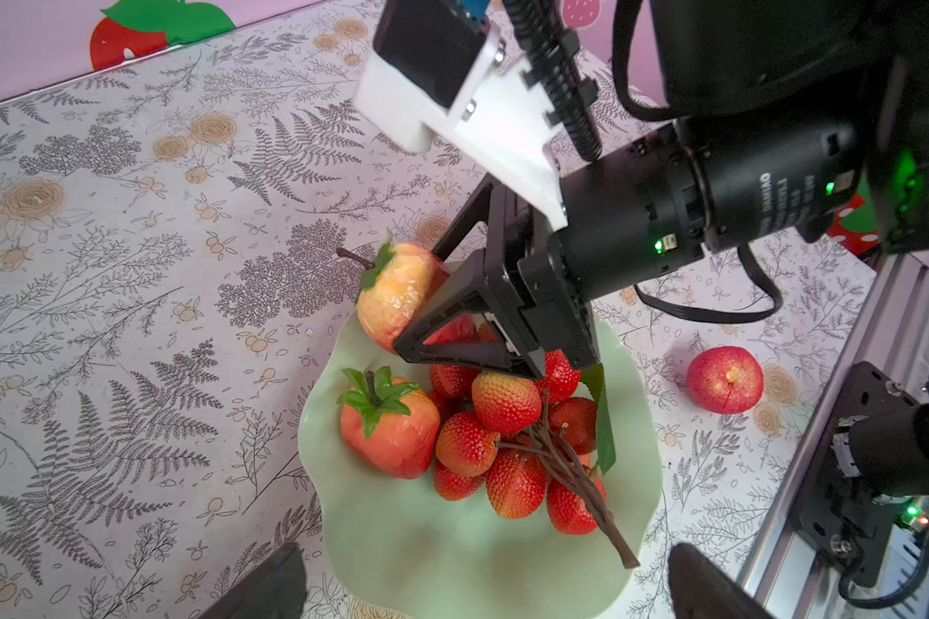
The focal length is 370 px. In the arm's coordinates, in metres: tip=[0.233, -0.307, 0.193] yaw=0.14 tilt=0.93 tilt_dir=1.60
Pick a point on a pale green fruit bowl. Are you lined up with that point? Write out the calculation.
Pale green fruit bowl: at (492, 579)
Going straight down, the gripper lands at: (450, 551)
Error right in the image ≈ 0.025 m
Error up in the image ≈ -0.015 m
Image right, in the arm's axes = (cos(yaw), sin(yaw)) = (cos(0.14), sin(0.14)) = (0.990, 0.140)
Image up, in the arm's axes = (-sin(yaw), cos(yaw)) = (-0.140, 0.990)
Move = error right * image right + error up * image up = 0.025 * (0.990, 0.140) + (-0.015) * (-0.140, 0.990) = (0.027, -0.011) m
Goal = tip + move = (0.233, -0.307) + (0.027, -0.011) = (0.260, -0.318) m
Length of the move = sqrt(0.027^2 + (-0.011)^2) = 0.029 m
Lined up (within 0.02 m)? 0.029 >= 0.02, so no
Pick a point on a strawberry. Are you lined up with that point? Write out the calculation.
Strawberry: at (518, 473)
Going straight down, the gripper lands at: (450, 551)
Error right in the image ≈ 0.035 m
Error up in the image ≈ 0.038 m
Image right, in the arm's axes = (cos(yaw), sin(yaw)) = (cos(0.14), sin(0.14)) = (0.990, 0.140)
Image up, in the arm's axes = (-sin(yaw), cos(yaw)) = (-0.140, 0.990)
Move = error right * image right + error up * image up = 0.035 * (0.990, 0.140) + 0.038 * (-0.140, 0.990) = (0.029, 0.043) m
Goal = tip + move = (0.233, -0.307) + (0.029, 0.043) = (0.262, -0.264) m
Length of the move = sqrt(0.029^2 + 0.043^2) = 0.052 m
Lined up (within 0.02 m)? 0.052 >= 0.02, so no
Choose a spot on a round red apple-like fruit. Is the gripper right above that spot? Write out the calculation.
Round red apple-like fruit: at (725, 378)
Going straight down, the gripper lands at: (450, 551)
Error right in the image ≈ 0.212 m
Error up in the image ≈ 0.112 m
Image right, in the arm's axes = (cos(yaw), sin(yaw)) = (cos(0.14), sin(0.14)) = (0.990, 0.140)
Image up, in the arm's axes = (-sin(yaw), cos(yaw)) = (-0.140, 0.990)
Move = error right * image right + error up * image up = 0.212 * (0.990, 0.140) + 0.112 * (-0.140, 0.990) = (0.194, 0.141) m
Goal = tip + move = (0.233, -0.307) + (0.194, 0.141) = (0.427, -0.166) m
Length of the move = sqrt(0.194^2 + 0.141^2) = 0.240 m
Lined up (within 0.02 m)? 0.240 >= 0.02, so no
